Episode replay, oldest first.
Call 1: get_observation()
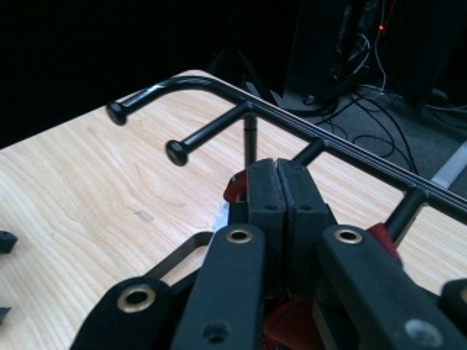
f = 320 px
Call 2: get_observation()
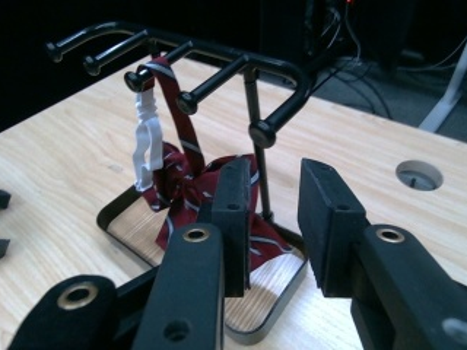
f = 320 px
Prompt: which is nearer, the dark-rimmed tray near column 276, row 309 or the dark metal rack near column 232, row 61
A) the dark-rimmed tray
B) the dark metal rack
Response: B)

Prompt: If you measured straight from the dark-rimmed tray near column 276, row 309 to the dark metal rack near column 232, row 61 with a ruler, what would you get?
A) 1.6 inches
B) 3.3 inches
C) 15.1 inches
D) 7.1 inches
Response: D)

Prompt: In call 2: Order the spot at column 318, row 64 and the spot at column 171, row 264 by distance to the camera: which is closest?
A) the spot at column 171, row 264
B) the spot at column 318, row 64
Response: A)

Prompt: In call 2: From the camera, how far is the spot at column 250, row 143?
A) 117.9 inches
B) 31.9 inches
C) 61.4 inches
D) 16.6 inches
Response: D)

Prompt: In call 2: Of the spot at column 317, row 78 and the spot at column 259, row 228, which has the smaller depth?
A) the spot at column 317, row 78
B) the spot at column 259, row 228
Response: B)

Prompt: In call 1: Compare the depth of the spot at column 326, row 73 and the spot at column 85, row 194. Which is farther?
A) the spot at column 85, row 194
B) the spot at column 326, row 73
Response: B)

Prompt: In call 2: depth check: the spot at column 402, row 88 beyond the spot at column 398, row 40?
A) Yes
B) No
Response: A)

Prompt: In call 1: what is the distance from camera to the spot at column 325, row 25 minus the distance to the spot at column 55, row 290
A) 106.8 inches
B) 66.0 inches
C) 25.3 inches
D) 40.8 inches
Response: D)

